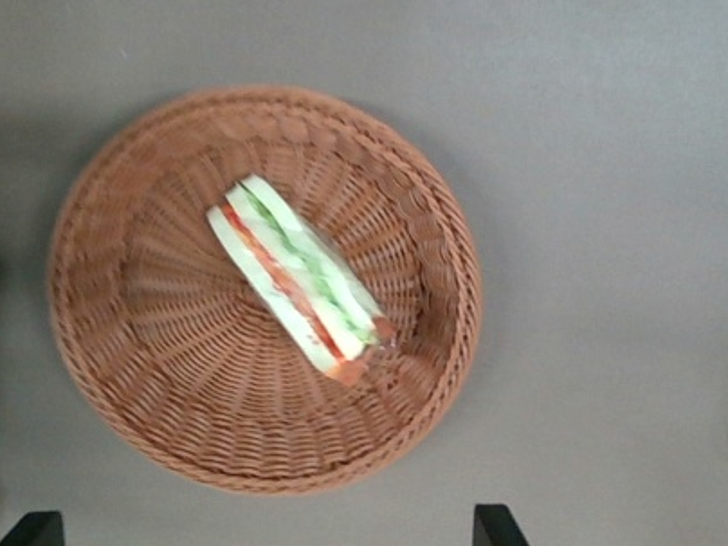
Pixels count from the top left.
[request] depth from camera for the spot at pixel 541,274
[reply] Maybe 0.53 m.
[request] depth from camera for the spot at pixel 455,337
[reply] Maybe 0.48 m.
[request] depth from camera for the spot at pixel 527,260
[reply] Maybe 0.52 m.
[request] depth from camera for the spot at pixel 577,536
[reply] Maybe 0.60 m.
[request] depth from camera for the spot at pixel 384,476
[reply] Maybe 0.58 m.
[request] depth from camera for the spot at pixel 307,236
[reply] Maybe 0.44 m.
